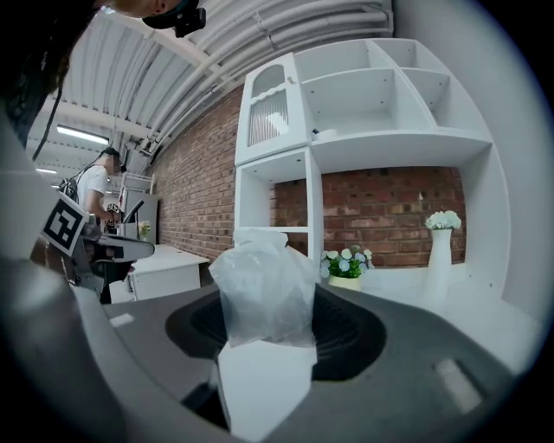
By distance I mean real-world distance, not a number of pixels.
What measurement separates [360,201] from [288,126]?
449 millimetres

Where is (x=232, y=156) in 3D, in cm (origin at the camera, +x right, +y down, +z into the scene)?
(-34.2, -50.0, 94.9)

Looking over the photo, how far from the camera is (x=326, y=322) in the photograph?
0.204 ft

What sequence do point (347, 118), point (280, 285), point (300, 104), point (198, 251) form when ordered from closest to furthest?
point (280, 285) < point (300, 104) < point (347, 118) < point (198, 251)

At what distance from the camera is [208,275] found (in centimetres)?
101.4

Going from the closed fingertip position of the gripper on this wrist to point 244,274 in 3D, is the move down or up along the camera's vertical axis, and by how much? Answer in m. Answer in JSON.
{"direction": "up", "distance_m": 0.022}

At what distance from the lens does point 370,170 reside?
0.524 m

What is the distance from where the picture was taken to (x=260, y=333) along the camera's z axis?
67 mm

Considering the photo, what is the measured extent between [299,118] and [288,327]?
19.48 inches

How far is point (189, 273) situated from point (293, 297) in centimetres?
102.5

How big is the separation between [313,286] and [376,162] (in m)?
0.562

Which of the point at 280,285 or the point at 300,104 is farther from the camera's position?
the point at 300,104

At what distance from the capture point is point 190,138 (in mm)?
1366

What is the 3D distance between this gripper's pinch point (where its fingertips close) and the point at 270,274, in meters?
0.046

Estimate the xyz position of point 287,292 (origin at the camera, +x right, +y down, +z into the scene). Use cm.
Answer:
(0.7, 4.0, 6.7)

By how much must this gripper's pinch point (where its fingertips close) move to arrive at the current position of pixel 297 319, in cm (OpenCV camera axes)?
(2.0, 1.0, -3.7)

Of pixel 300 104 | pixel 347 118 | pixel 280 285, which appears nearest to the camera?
pixel 280 285

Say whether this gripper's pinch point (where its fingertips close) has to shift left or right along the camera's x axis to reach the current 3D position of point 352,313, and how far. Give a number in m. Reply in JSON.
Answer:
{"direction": "right", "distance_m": 0.042}

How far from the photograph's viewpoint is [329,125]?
0.538 meters

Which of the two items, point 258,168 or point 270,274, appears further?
point 258,168

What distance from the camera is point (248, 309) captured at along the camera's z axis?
0.067 meters

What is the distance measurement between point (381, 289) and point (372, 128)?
0.697m

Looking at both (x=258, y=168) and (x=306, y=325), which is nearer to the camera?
(x=306, y=325)

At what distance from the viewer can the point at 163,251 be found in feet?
3.602

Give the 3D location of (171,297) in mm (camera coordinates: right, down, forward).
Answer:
(-51, 38, 49)

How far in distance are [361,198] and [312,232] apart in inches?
15.21

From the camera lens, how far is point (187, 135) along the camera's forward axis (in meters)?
1.441
